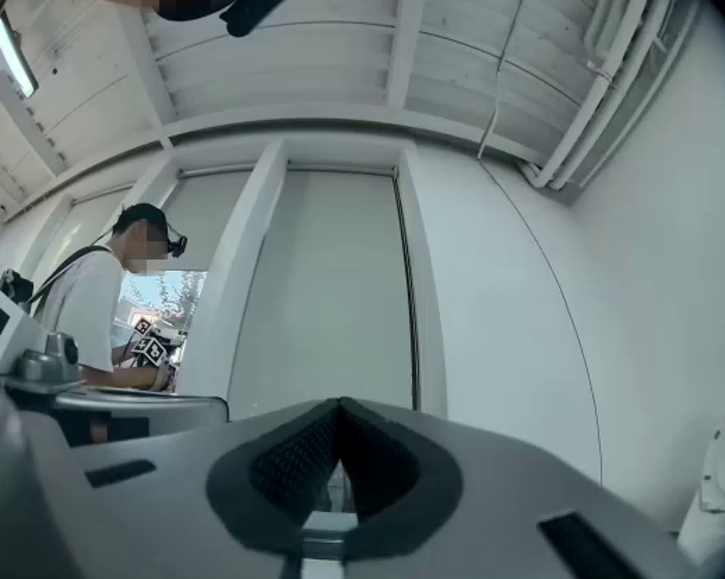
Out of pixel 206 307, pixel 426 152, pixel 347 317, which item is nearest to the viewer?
pixel 206 307

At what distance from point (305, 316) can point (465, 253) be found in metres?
0.715

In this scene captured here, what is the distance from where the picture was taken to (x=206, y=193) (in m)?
1.108

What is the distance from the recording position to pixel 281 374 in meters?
0.716

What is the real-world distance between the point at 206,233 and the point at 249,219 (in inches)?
16.82

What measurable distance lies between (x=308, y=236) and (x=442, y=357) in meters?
0.808

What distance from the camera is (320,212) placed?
1103 mm

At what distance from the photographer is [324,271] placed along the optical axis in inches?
36.99

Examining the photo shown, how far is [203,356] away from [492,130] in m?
1.994

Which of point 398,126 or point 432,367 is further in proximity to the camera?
point 398,126

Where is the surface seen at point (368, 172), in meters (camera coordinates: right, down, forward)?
(0.047, -0.774, 1.302)

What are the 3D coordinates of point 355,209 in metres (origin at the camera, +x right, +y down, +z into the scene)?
(-0.035, -0.446, 1.145)

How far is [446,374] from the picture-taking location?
0.607m

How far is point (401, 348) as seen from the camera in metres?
0.832

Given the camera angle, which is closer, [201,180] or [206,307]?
[206,307]

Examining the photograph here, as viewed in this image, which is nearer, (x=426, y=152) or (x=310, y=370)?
(x=310, y=370)

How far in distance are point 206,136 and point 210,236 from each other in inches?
35.04

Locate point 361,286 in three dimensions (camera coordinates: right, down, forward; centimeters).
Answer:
(-0.6, -1.3, 93.1)

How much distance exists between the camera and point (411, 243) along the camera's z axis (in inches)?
40.38

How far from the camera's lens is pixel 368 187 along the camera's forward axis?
1.253 metres

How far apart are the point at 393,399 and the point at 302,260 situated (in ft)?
2.340

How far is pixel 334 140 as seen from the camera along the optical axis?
115.1cm

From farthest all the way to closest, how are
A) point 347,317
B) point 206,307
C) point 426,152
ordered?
point 426,152 → point 347,317 → point 206,307
